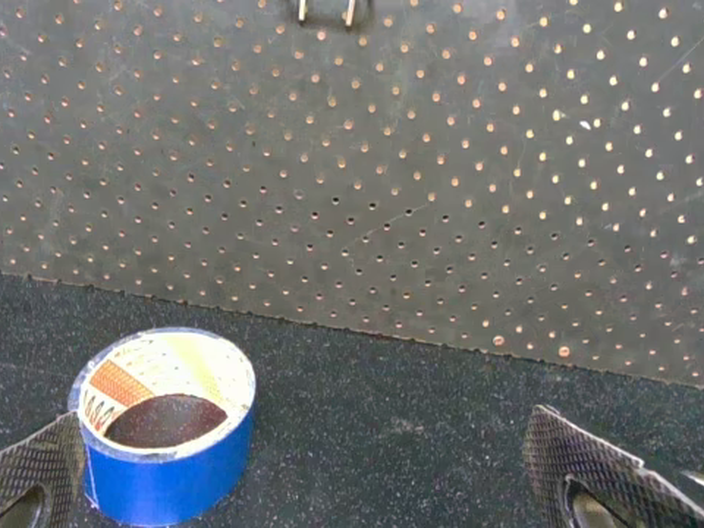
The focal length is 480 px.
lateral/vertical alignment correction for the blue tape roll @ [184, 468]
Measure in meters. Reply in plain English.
It needs 0.056 meters to the left and 0.105 meters down.
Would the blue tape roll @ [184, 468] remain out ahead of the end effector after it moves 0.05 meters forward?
Yes
